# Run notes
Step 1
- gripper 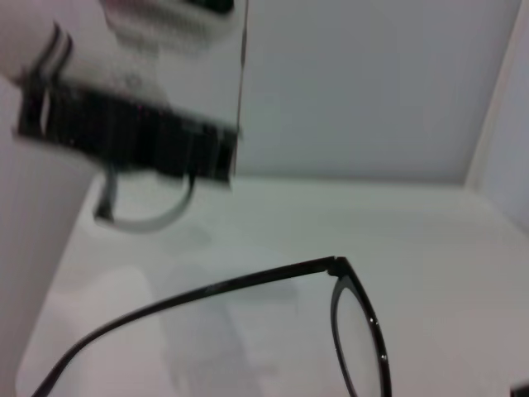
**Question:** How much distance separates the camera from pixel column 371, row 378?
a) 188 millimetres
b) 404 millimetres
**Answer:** b

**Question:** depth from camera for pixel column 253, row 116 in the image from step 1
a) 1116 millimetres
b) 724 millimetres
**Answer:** b

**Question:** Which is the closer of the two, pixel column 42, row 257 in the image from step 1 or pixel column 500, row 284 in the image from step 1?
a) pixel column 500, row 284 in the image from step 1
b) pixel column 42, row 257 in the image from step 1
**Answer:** a

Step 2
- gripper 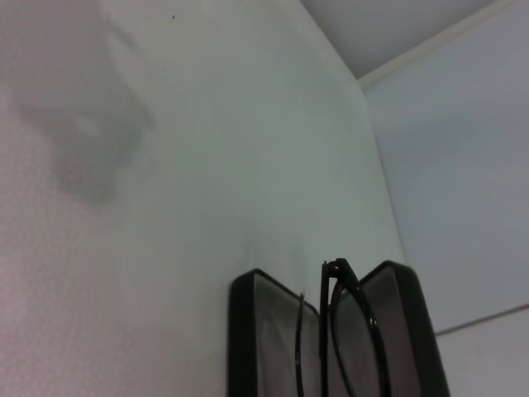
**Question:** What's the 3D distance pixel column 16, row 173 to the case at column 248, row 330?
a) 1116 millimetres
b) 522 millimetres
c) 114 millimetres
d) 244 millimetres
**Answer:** c

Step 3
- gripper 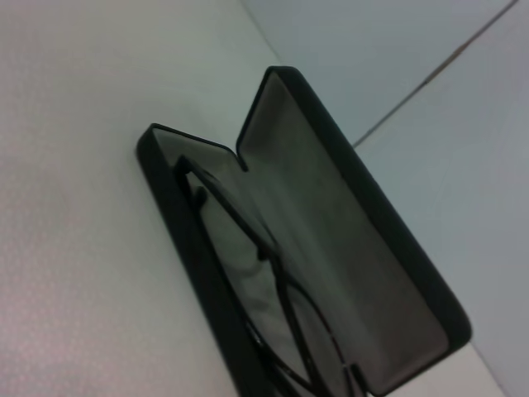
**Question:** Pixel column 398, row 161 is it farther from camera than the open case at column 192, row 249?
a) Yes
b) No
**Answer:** a

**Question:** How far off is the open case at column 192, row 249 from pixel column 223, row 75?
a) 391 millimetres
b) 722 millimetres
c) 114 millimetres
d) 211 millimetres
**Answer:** d

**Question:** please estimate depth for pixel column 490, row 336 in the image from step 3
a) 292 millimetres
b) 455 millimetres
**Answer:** b

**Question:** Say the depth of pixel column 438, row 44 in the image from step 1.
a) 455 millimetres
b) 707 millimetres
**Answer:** b

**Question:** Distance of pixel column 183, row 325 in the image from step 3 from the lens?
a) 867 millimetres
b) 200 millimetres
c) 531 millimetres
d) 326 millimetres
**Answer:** b

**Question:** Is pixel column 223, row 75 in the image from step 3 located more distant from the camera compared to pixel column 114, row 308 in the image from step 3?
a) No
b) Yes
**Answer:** b

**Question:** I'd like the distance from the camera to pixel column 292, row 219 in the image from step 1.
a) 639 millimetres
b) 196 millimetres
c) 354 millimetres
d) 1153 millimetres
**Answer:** a

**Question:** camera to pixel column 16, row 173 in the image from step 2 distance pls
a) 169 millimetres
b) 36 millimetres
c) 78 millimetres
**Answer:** a

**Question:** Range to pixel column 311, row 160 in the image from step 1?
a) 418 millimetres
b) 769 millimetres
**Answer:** b

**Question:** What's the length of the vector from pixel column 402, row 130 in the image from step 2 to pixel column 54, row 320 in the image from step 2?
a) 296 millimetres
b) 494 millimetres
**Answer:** b

